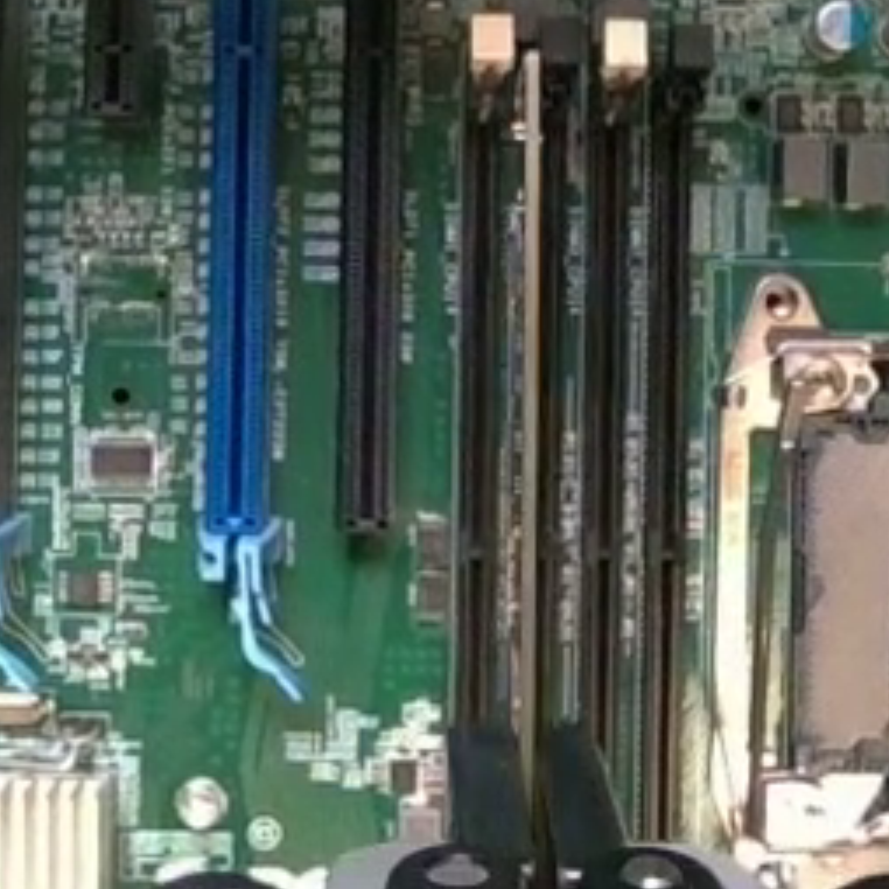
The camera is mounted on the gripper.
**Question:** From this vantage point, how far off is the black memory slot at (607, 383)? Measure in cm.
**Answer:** 22.5 centimeters

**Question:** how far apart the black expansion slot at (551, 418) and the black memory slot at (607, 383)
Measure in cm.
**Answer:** 1.1 centimeters

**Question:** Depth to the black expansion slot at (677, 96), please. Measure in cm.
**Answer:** 21.6 centimeters

